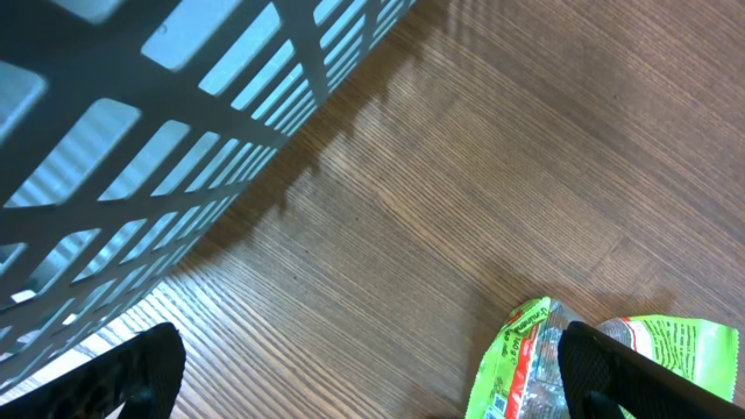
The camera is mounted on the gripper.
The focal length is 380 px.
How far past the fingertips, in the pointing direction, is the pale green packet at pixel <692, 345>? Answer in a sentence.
The forward offset of the pale green packet at pixel <692, 345> from the gripper's fingertips along the tool axis is 12.6 cm.
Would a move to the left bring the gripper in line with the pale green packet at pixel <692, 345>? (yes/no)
No
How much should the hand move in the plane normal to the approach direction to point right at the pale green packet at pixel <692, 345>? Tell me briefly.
Shift 22.7 cm to the right and 13.1 cm down.
